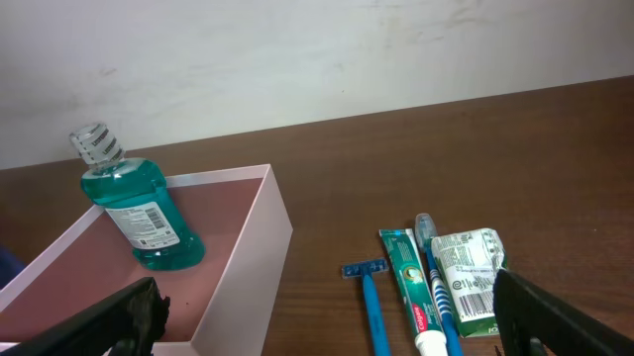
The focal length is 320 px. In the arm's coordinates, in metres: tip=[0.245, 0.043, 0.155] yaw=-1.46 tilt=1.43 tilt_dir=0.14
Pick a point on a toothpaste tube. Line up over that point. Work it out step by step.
Toothpaste tube: pixel (406, 277)
Going straight down, the gripper lands: below the image
Error right in the image ≈ 0.047 m
Error up in the image ≈ 0.121 m
Image right, in the arm's axes = (cos(yaw), sin(yaw)) = (cos(-1.46), sin(-1.46)) = (0.111, -0.994)
Image up, in the arm's axes = (-sin(yaw), cos(yaw)) = (0.994, 0.111)
Move = error right × image right + error up × image up = 0.047 × (0.111, -0.994) + 0.121 × (0.994, 0.111) = (0.125, -0.033) m
New position = tip + move = (0.245, 0.043) + (0.125, -0.033) = (0.370, 0.010) m
Distance to move = √(0.125² + (-0.033)²) = 0.129 m
Lined up before the move (within 0.02 m)? 0.129 ≥ 0.02, so no
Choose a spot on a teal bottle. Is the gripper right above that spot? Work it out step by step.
Teal bottle: pixel (144, 222)
Going straight down, the gripper lands: below the image
Error right in the image ≈ -0.193 m
Error up in the image ≈ 0.179 m
Image right, in the arm's axes = (cos(yaw), sin(yaw)) = (cos(-1.46), sin(-1.46)) = (0.111, -0.994)
Image up, in the arm's axes = (-sin(yaw), cos(yaw)) = (0.994, 0.111)
Move = error right × image right + error up × image up = -0.193 × (0.111, -0.994) + 0.179 × (0.994, 0.111) = (0.157, 0.212) m
New position = tip + move = (0.245, 0.043) + (0.157, 0.212) = (0.402, 0.255) m
Distance to move = √(0.157² + 0.212²) = 0.264 m
Lined up (within 0.02 m)? 0.264 ≥ 0.02, so no
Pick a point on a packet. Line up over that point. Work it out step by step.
Packet: pixel (471, 277)
Going straight down, the gripper lands: below the image
Error right in the image ≈ 0.091 m
Error up in the image ≈ 0.102 m
Image right, in the arm's axes = (cos(yaw), sin(yaw)) = (cos(-1.46), sin(-1.46)) = (0.111, -0.994)
Image up, in the arm's axes = (-sin(yaw), cos(yaw)) = (0.994, 0.111)
Move = error right × image right + error up × image up = 0.091 × (0.111, -0.994) + 0.102 × (0.994, 0.111) = (0.111, -0.079) m
New position = tip + move = (0.245, 0.043) + (0.111, -0.079) = (0.356, -0.036) m
Distance to move = √(0.111² + (-0.079)²) = 0.136 m
Lined up before the move (within 0.02 m)? 0.136 ≥ 0.02, so no
